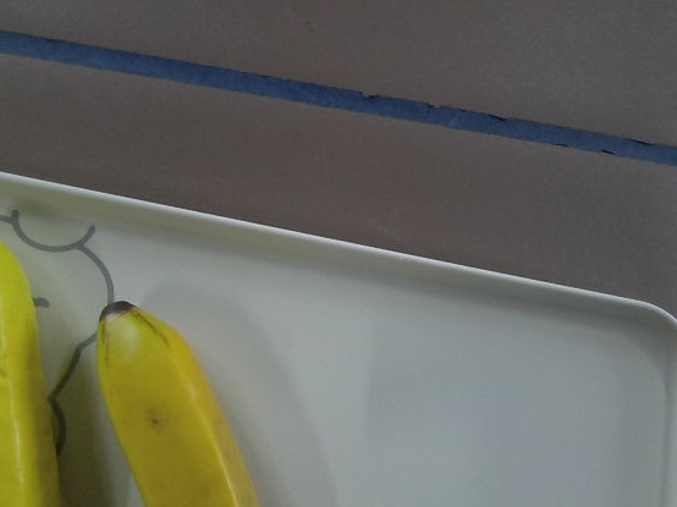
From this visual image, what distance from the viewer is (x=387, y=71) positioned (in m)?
0.259

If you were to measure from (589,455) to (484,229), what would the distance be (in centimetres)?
10.6

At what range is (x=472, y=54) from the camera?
0.267 m

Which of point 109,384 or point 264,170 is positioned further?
point 264,170

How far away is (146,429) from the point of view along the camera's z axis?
7.28 inches

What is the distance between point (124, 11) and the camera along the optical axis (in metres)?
0.244

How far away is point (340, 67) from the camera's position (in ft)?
0.838

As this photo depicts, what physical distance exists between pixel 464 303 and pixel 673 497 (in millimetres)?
120

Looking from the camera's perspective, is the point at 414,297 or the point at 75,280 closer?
the point at 75,280

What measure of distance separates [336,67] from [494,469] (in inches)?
7.31

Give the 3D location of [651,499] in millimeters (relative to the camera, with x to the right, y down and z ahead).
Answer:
(133, 105, 242)

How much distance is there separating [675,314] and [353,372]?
15.3 cm

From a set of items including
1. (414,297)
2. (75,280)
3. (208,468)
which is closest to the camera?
(208,468)

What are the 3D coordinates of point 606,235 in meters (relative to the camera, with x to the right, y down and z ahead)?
(0.124, -0.009, 0.263)

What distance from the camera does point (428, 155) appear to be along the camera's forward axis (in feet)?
0.838

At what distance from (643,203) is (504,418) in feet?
0.404

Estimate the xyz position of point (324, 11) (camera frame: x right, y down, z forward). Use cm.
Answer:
(-0.6, -11.1, 25.9)

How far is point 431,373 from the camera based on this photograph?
23.7 cm

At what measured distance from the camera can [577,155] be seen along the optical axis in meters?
0.268

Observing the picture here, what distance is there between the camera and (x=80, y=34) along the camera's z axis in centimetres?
23.9

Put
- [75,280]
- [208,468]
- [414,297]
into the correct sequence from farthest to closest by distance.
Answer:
[414,297], [75,280], [208,468]

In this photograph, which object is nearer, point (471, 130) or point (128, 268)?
point (128, 268)

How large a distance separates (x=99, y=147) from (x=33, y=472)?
124mm
